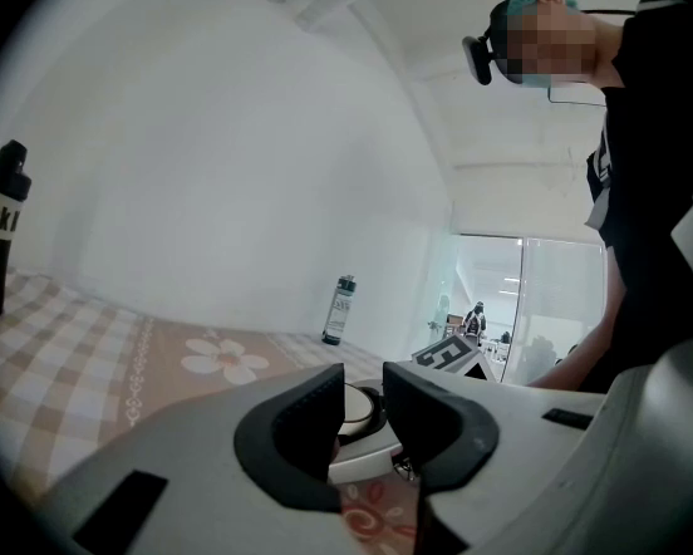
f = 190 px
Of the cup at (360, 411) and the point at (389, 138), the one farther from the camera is the point at (389, 138).
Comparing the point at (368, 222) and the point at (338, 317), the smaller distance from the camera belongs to the point at (338, 317).
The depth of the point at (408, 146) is 1073 mm.
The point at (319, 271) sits 714 mm from the camera.
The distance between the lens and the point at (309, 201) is 627 mm.
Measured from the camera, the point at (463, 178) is 2253 mm away.
